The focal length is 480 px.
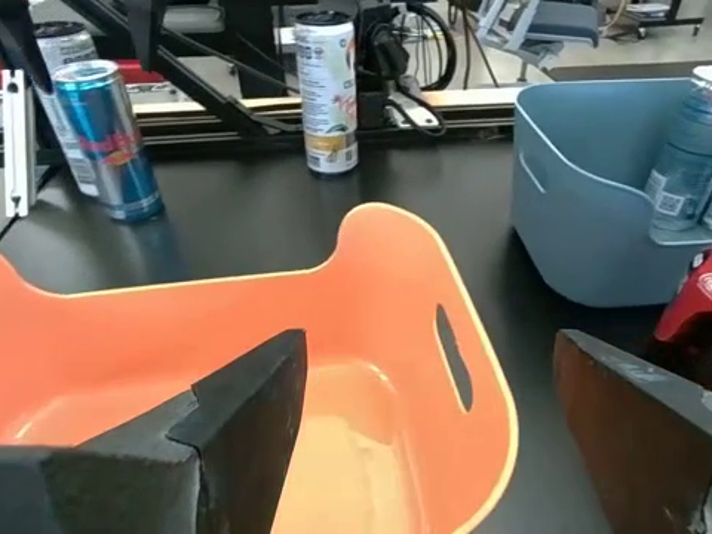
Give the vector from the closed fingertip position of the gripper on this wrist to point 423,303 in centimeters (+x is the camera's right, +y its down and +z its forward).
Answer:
(2.0, 0.1, 15.0)

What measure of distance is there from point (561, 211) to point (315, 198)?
0.262 m

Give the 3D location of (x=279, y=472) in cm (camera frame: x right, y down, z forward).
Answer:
(-1.4, 3.8, 9.0)

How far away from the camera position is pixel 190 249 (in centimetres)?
44.2

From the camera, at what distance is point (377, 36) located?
52.7cm

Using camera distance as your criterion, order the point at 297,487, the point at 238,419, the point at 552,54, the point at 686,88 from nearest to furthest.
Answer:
the point at 238,419 < the point at 297,487 < the point at 686,88 < the point at 552,54

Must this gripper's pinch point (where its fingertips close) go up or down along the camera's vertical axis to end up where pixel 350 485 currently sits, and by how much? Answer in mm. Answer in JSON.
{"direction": "down", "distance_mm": 102}

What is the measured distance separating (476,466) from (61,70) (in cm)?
44.5

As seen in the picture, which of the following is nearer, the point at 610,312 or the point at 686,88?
the point at 610,312

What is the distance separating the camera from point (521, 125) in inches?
14.70

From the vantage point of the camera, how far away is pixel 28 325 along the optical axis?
0.930 ft

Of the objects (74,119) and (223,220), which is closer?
(74,119)

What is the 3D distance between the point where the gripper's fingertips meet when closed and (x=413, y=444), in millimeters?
188

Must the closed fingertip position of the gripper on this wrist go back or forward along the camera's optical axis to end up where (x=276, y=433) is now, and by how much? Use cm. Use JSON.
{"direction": "back", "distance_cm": 2.2}

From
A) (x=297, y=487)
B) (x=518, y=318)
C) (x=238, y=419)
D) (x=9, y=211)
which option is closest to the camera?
(x=238, y=419)

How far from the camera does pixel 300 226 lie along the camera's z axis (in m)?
0.467

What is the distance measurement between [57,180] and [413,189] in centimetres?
39.9

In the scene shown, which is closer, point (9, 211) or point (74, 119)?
point (74, 119)

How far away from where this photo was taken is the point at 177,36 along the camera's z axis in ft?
2.594

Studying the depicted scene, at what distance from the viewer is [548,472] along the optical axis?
266mm

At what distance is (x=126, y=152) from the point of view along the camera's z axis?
1.454 ft

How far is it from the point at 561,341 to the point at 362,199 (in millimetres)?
414

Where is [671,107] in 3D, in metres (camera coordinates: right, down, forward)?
(0.296, -0.150, 0.431)

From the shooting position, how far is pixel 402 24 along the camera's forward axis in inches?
22.76

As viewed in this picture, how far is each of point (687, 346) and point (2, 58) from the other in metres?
0.652

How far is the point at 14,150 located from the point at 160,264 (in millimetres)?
226

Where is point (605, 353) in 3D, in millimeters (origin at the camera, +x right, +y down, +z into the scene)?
(47, 16, 86)
